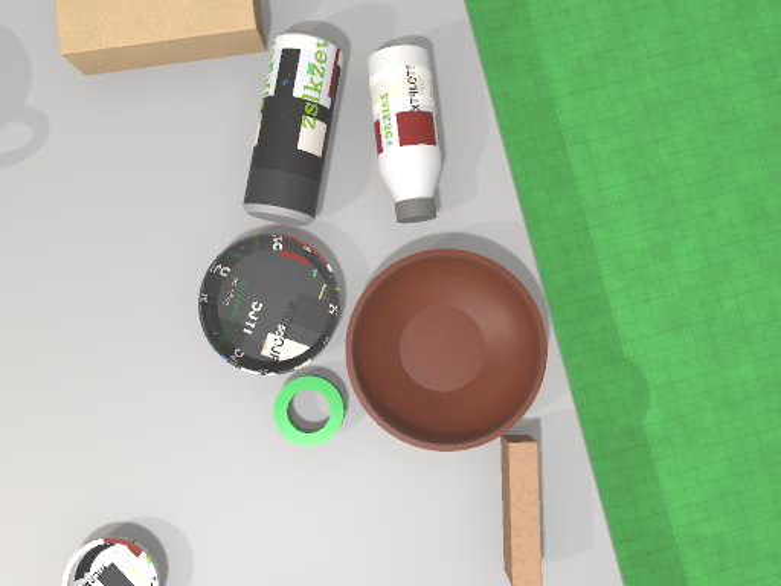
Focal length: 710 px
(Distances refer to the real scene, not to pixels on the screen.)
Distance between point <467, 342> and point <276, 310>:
6 inches
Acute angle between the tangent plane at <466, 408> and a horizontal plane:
29 degrees
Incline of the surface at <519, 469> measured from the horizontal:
0 degrees
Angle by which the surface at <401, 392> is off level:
28 degrees
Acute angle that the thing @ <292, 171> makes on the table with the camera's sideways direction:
80 degrees
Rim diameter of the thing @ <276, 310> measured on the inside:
4 inches
